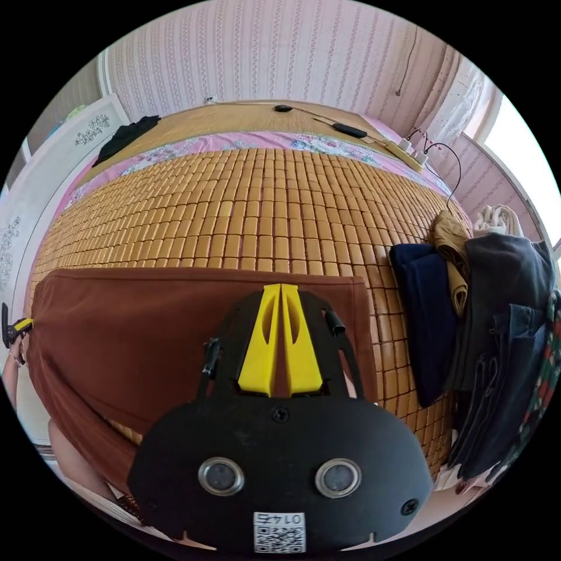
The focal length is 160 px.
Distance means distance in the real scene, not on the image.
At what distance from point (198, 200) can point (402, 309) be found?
1.224 feet

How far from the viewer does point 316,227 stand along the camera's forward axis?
23.9 centimetres

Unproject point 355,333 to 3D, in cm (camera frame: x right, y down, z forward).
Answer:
(8.7, 5.5, 17.7)

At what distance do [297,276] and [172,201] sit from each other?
274 mm

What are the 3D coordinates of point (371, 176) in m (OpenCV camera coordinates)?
(0.222, -0.270, 0.313)

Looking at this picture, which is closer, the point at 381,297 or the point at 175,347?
the point at 175,347

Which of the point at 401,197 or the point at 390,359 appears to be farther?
the point at 401,197

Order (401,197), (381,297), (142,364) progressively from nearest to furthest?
(142,364)
(381,297)
(401,197)

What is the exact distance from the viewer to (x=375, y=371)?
162 millimetres

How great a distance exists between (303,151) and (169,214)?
0.35 m

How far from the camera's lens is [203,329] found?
0.550 ft

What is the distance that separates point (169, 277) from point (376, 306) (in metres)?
0.28

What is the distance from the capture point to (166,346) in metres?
0.16

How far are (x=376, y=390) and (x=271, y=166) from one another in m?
0.42

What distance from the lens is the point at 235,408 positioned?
0.148ft

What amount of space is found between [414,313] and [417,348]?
46 mm

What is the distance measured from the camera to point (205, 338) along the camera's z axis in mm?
165

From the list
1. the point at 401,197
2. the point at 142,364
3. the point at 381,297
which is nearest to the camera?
the point at 142,364

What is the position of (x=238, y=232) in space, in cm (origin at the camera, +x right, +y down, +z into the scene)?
(-6.2, -7.7, 22.3)

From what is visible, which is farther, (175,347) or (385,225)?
(385,225)

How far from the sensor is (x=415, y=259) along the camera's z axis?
0.573ft

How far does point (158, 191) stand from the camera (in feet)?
0.84

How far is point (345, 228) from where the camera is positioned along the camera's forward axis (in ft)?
0.79
